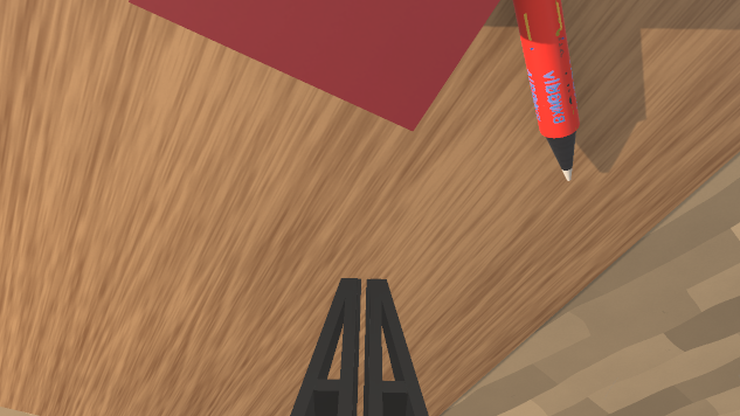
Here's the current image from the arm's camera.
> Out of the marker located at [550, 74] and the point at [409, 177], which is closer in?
marker located at [550, 74]
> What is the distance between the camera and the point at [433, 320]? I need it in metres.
0.252
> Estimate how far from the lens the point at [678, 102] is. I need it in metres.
0.183
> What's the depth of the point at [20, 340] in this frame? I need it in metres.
0.257
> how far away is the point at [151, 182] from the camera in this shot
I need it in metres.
0.201
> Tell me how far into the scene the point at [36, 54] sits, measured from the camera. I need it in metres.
0.170
